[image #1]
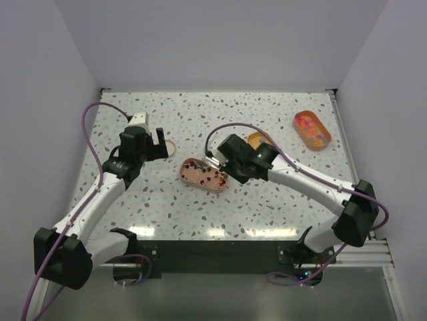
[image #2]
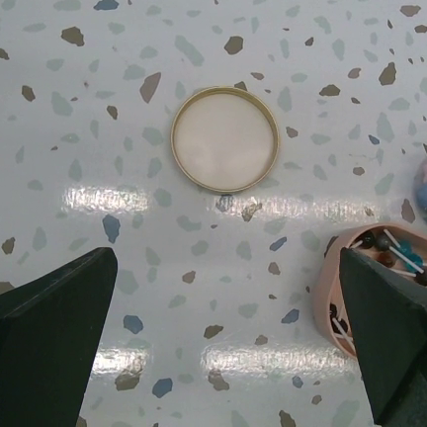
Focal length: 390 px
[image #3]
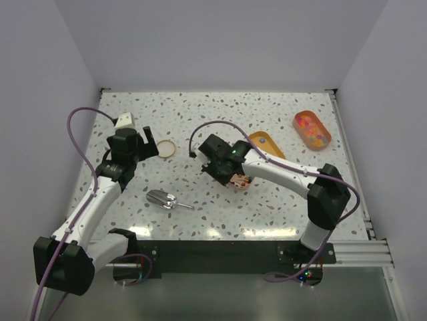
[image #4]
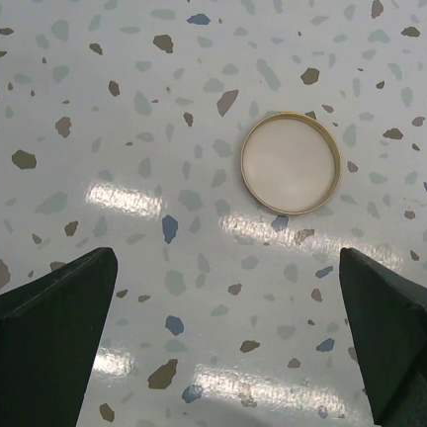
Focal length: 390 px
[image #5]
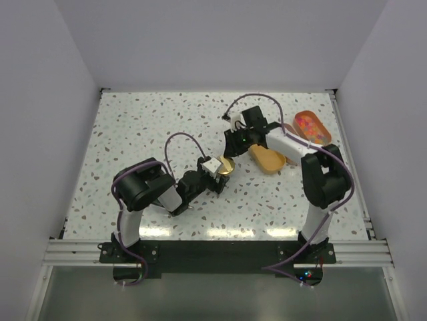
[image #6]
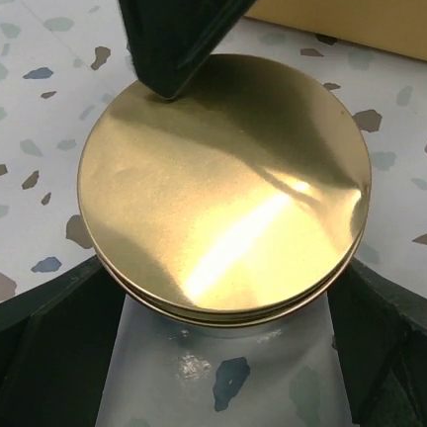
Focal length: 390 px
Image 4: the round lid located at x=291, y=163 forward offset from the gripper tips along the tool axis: 155 mm
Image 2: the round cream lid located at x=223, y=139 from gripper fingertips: 179 mm
